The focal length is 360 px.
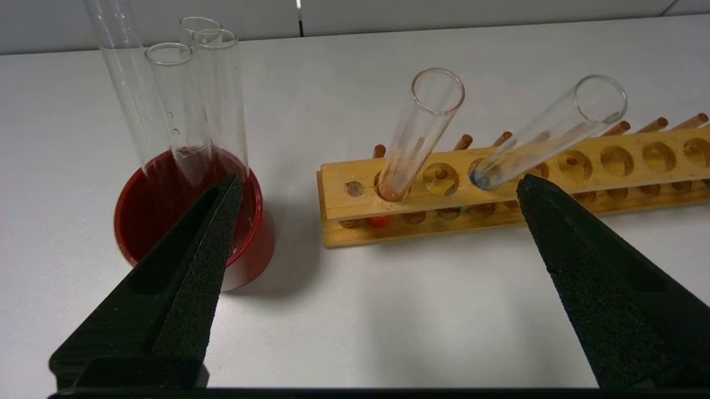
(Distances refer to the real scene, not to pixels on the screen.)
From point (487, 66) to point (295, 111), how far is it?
0.204 metres

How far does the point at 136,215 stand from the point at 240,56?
0.211 meters

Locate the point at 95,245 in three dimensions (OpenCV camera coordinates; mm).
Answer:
(-209, 40, 290)

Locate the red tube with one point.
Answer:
(422, 133)

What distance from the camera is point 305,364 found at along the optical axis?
0.865 ft

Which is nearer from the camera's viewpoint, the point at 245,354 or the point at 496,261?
the point at 245,354

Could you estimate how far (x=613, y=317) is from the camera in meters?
0.077

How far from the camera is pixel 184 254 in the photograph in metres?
0.085

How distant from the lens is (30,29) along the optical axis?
1.085 feet

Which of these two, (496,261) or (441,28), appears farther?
(441,28)

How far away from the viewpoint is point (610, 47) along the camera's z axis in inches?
15.28

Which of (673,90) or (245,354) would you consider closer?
(245,354)

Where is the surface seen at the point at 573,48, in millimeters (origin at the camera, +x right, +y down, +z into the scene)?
(240, -161, 384)

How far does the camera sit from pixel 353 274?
0.951 ft

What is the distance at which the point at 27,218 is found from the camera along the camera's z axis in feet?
0.968

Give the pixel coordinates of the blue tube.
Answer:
(546, 133)

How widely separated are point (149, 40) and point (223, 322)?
0.286 meters

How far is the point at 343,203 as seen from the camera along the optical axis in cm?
21.1

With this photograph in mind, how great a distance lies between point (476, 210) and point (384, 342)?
12.8 centimetres
